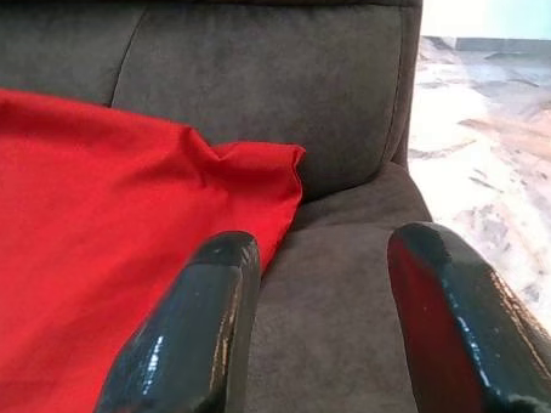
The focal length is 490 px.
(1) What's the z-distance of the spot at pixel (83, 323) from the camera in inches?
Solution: 13.3 inches
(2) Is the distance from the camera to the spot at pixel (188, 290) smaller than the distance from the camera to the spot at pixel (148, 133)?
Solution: yep
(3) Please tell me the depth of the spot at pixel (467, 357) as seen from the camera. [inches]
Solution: 2.4 inches
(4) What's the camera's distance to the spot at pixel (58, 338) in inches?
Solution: 12.9 inches
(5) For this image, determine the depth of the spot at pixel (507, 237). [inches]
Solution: 52.2 inches
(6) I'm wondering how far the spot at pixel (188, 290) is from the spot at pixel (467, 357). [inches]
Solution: 1.5 inches
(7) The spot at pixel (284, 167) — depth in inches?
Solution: 17.7 inches
